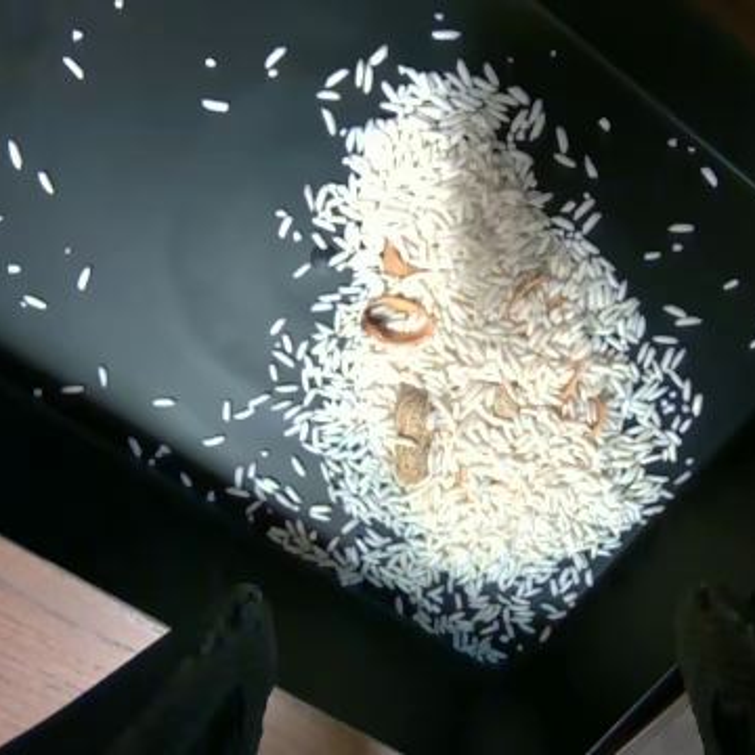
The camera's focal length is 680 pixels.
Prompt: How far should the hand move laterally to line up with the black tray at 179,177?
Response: 75 millimeters to the left.

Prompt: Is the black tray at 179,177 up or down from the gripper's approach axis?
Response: The gripper should go up.

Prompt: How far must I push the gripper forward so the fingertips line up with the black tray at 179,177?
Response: 110 millimeters in the pointing direction.

